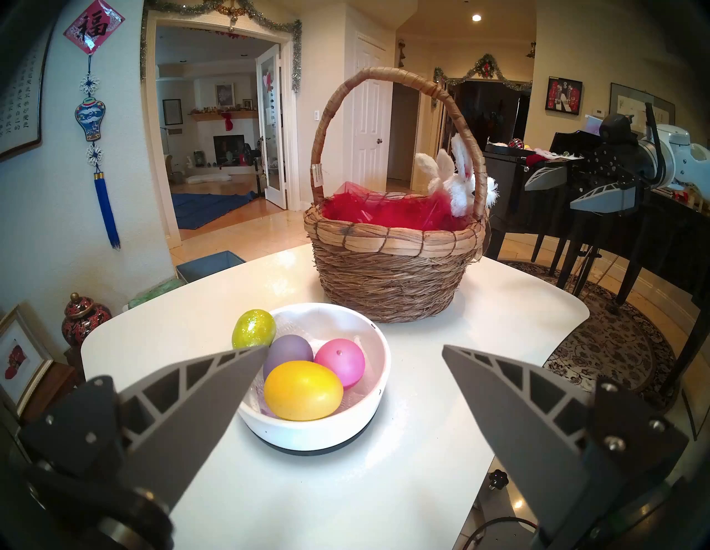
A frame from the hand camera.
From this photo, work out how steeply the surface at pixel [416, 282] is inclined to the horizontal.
81 deg
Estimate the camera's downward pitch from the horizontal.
28 deg
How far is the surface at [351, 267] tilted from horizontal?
79 deg
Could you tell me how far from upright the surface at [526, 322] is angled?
90 deg
